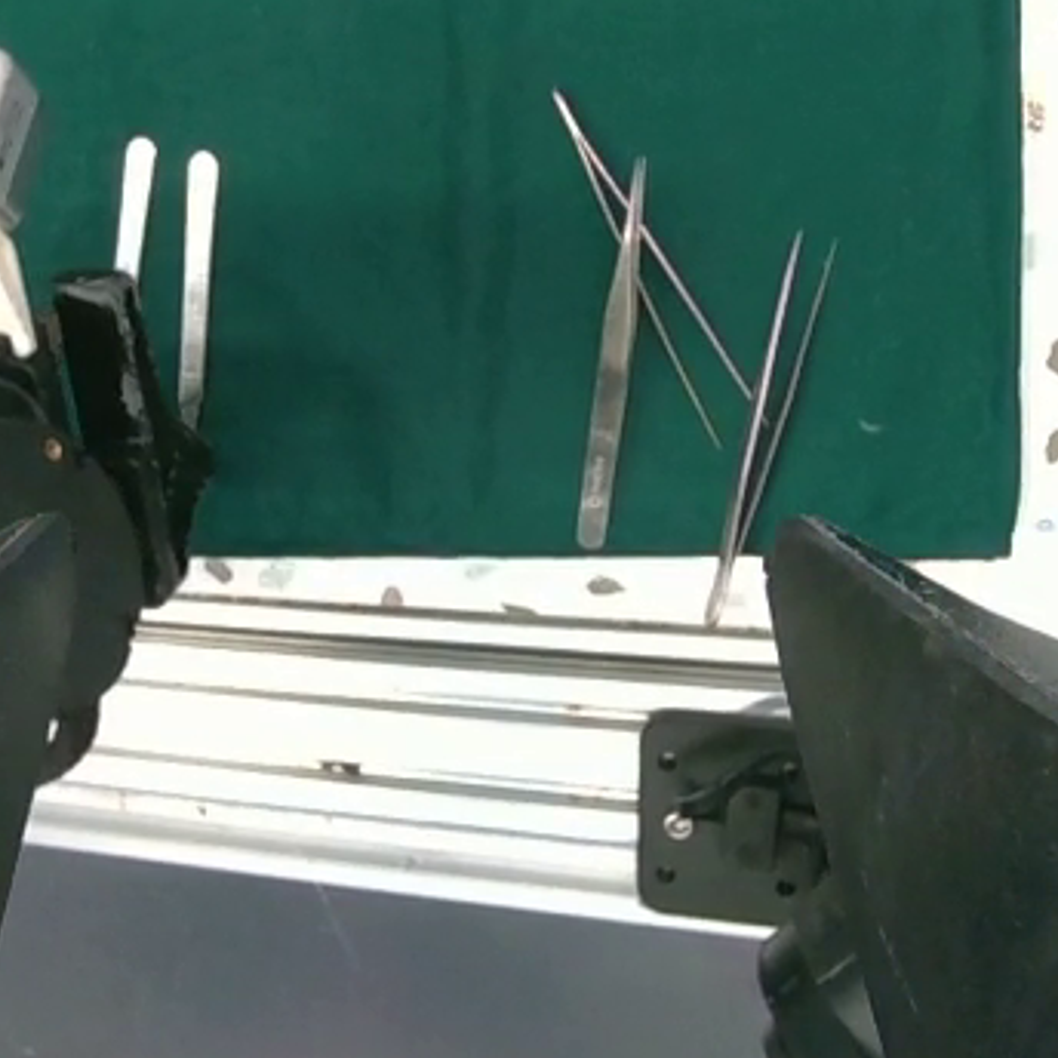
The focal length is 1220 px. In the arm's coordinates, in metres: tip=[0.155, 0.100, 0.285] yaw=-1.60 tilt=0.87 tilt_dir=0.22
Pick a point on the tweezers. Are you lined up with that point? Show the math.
Tweezers: at (622, 309)
Where the gripper would land if lowered vertically: (651, 422)
Error right in the image ≈ -0.009 m
Error up in the image ≈ 0.039 m
Image right, in the arm's axes = (cos(yaw), sin(yaw)) = (cos(-1.60), sin(-1.60)) = (-0.029, -1.000)
Image up, in the arm's axes = (-sin(yaw), cos(yaw)) = (1.000, -0.029)
Move = error right × image right + error up × image up = -0.009 × (-0.029, -1.000) + 0.039 × (1.000, -0.029) = (0.039, 0.008) m
Target = tip + move = (0.155, 0.100) + (0.039, 0.008) = (0.194, 0.108) m
Length of the move = √(0.039² + 0.008²) = 0.040 m
Lined up (within 0.02 m)? 0.040 ≥ 0.02, so no
